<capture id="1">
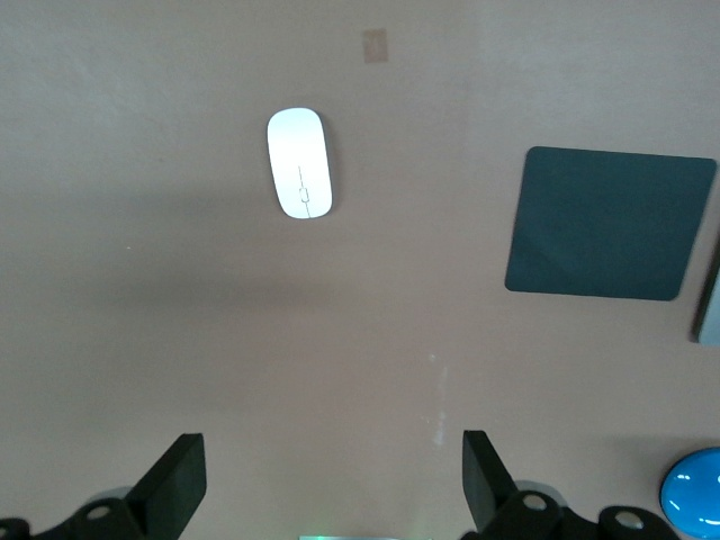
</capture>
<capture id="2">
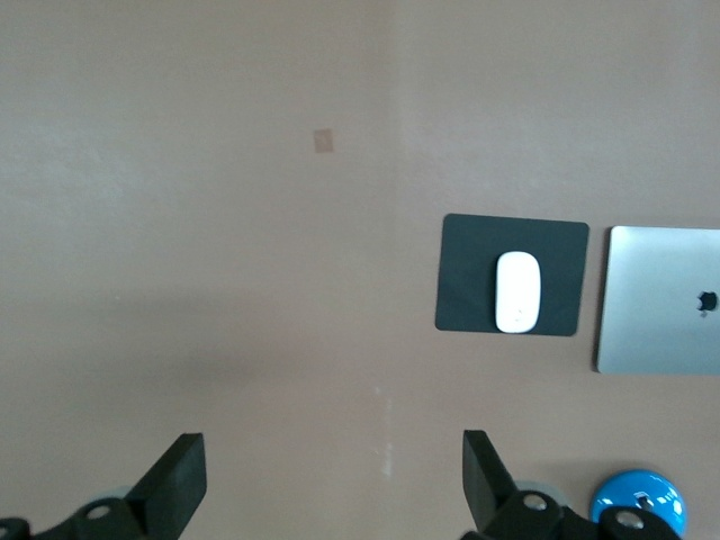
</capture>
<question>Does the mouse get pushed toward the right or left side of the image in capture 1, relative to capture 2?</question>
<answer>Left</answer>
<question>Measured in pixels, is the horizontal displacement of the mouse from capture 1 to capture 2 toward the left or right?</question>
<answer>Right</answer>
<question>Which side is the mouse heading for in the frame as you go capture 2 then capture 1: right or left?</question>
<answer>Left</answer>
